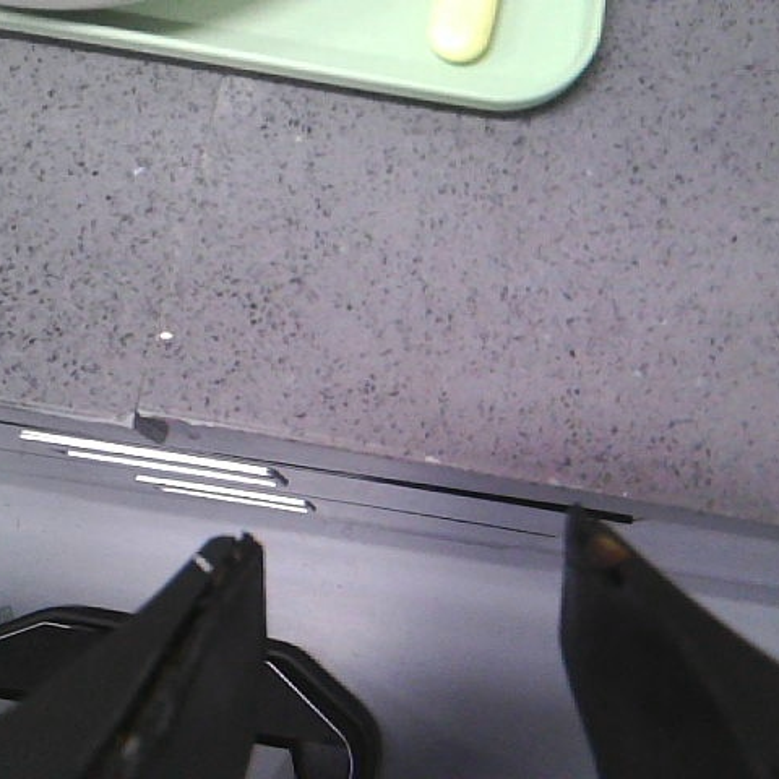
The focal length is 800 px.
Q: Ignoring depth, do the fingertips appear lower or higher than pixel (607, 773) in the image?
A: higher
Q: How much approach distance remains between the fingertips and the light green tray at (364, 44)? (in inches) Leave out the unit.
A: 8.4
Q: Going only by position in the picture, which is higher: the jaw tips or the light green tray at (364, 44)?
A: the light green tray at (364, 44)
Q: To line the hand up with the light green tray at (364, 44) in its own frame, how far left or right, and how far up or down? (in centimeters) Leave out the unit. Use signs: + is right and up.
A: -1.5, 7.9
